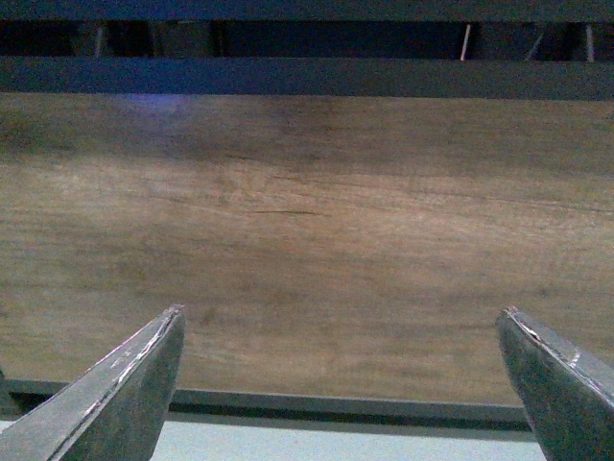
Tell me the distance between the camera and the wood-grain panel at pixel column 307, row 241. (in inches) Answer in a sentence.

In camera coordinates, the wood-grain panel at pixel column 307, row 241 has a depth of 16.3 inches.

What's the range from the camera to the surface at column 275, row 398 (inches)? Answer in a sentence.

The surface at column 275, row 398 is at a depth of 21.7 inches.

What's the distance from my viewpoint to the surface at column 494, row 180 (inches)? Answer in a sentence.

Relative to the camera, the surface at column 494, row 180 sits at a depth of 14.5 inches.

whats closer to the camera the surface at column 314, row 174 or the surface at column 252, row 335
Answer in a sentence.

Of the surface at column 314, row 174 and the surface at column 252, row 335, the one in front from the camera's view is the surface at column 314, row 174.

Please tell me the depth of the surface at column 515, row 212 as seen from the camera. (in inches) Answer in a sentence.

The surface at column 515, row 212 is at a depth of 15.1 inches.

